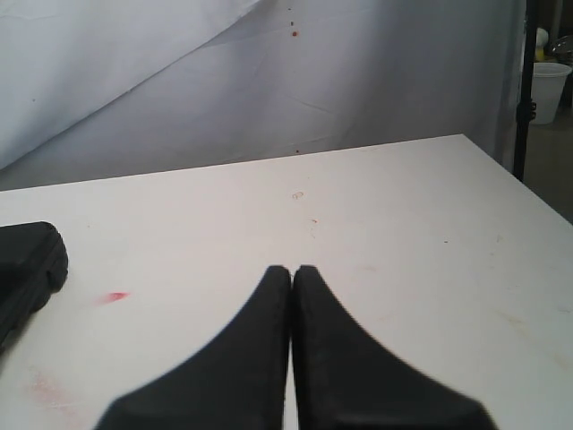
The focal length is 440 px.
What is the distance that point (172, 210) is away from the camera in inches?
22.92

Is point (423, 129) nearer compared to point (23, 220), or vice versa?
point (23, 220)

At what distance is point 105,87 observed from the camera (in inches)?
35.31

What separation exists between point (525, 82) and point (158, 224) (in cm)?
77.7

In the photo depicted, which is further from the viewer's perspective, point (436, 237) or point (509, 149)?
point (509, 149)

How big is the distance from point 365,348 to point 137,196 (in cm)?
59.6

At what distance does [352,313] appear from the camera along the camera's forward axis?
39.0cm

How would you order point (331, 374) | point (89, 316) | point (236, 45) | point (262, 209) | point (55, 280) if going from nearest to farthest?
1. point (331, 374)
2. point (89, 316)
3. point (55, 280)
4. point (262, 209)
5. point (236, 45)

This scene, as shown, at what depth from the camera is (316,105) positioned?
3.107 feet

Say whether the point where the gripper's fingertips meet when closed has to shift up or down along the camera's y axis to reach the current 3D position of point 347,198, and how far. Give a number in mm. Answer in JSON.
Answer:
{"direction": "up", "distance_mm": 32}

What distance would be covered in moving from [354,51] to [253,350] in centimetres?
90.0

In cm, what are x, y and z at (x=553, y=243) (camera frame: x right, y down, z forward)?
(26.8, 4.6, 44.6)

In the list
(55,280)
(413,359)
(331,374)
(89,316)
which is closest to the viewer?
(331,374)

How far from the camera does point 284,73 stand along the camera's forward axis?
0.912 m

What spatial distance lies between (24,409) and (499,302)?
391 millimetres

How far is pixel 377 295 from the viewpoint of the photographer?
0.407 meters

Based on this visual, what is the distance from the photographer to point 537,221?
480mm

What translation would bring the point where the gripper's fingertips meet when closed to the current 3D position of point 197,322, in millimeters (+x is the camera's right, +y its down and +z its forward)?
(-81, 79, 280)

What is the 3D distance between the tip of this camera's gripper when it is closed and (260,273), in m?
0.335

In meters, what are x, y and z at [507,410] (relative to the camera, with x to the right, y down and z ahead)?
(0.148, 0.143, 0.298)

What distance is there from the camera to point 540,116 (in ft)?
8.291

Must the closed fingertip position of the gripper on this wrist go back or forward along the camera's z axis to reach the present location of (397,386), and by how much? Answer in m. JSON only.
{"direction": "back", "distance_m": 0.058}

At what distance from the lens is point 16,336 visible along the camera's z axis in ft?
1.336

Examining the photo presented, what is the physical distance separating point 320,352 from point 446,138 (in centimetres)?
68.0

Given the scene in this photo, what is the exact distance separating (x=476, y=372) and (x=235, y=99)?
73.3cm

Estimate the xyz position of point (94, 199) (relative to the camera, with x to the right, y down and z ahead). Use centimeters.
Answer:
(-27.3, 0.3, 63.5)
